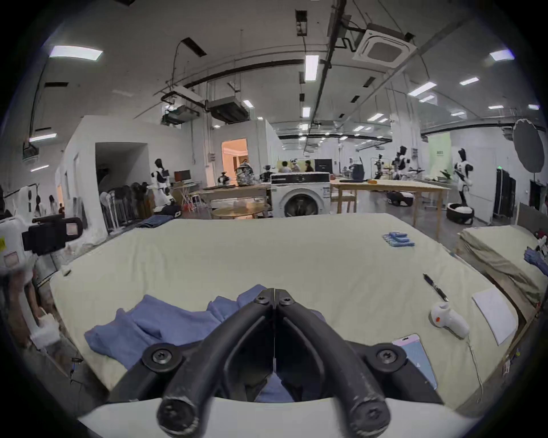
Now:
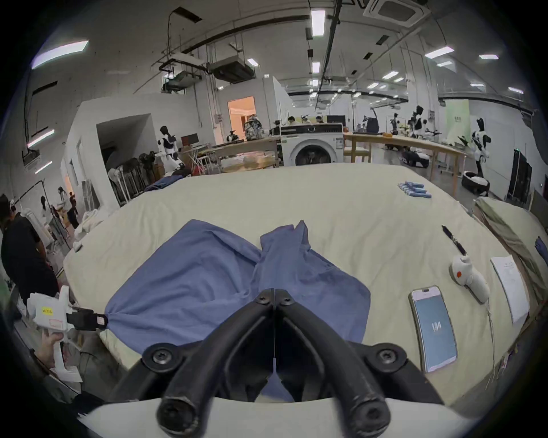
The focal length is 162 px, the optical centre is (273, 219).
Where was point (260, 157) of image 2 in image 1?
[249, 202]
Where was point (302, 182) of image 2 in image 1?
[292, 237]
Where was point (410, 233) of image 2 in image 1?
[392, 285]
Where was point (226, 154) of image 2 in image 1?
[216, 198]
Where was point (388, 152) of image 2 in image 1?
[373, 193]
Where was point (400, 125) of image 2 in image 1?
[384, 166]
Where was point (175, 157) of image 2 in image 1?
[167, 192]
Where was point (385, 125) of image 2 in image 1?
[370, 168]
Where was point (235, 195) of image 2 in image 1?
[227, 247]
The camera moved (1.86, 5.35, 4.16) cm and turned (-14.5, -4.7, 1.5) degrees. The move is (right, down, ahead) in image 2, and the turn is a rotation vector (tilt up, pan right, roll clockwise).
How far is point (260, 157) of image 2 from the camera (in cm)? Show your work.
Same point in image 1: (249, 202)
Lens distortion: small
Corrected for the turn = (249, 202) rotated by (14.5, 4.7, -1.5) degrees = (260, 159)
Disparity in y = 159 - 157 = 2 px, too small to triangulate
Depth by eye: about 220.1 cm
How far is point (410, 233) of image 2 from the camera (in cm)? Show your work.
Same point in image 1: (392, 285)
Lens distortion: too large to triangulate
Depth by eye: about 33.3 cm
